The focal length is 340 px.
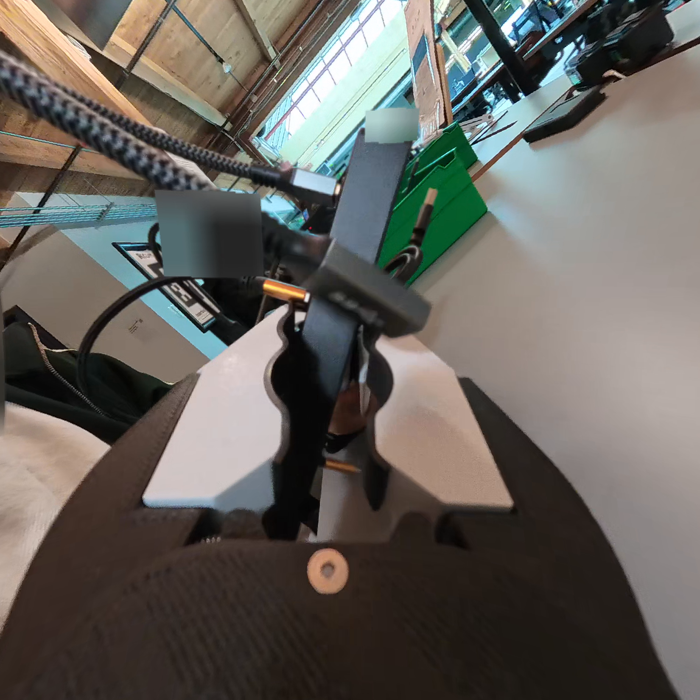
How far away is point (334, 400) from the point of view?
0.123 metres

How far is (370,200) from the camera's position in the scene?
0.110 m

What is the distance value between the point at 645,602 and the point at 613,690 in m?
0.108

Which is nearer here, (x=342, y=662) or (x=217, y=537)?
(x=342, y=662)

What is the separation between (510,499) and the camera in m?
0.067

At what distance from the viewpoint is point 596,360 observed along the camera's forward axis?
19.8 cm

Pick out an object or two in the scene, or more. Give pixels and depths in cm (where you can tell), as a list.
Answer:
- braided cable [99,121]
- hub [363,209]: 11.1 cm
- green bin [438,209]

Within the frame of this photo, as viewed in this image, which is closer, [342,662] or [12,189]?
[342,662]

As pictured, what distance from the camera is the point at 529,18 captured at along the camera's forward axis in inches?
144.50

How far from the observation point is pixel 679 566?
4.74 inches

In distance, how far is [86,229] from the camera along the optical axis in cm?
389.5

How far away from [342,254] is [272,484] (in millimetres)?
59

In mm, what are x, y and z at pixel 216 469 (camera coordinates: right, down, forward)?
(-27, 24, 68)

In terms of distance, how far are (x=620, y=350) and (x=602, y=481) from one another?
7.8cm

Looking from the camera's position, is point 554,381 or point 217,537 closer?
point 217,537

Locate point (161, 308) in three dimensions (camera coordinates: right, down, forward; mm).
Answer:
(-2360, -525, 4068)

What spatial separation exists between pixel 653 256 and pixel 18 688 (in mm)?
308

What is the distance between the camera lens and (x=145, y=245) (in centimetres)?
93.6
